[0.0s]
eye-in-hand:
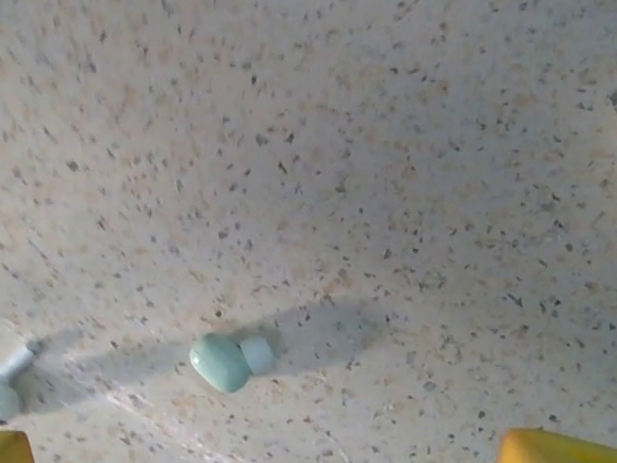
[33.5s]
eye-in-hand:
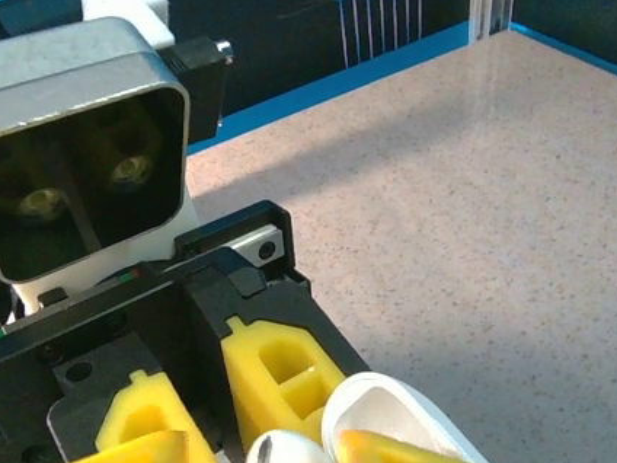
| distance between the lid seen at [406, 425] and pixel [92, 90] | 7.8 centimeters |
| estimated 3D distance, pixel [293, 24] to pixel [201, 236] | 57.9 centimeters |
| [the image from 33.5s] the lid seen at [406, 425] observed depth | 9.9 centimeters |
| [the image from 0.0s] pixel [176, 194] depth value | 19.8 centimeters |
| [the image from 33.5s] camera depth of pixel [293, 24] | 68.2 centimeters |
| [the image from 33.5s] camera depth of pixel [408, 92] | 66.6 centimeters |
